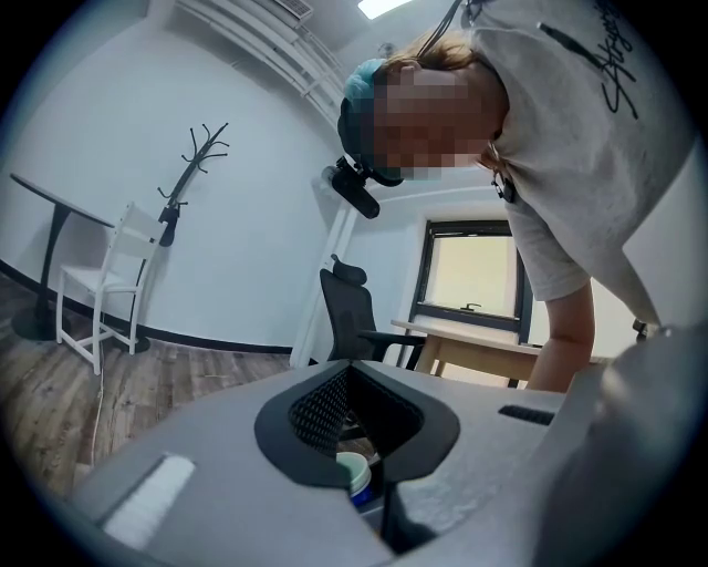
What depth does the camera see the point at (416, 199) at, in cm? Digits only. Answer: 151
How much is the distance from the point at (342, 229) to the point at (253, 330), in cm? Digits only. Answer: 134
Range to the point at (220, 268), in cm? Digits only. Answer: 123
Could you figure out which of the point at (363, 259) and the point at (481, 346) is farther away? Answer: point at (363, 259)
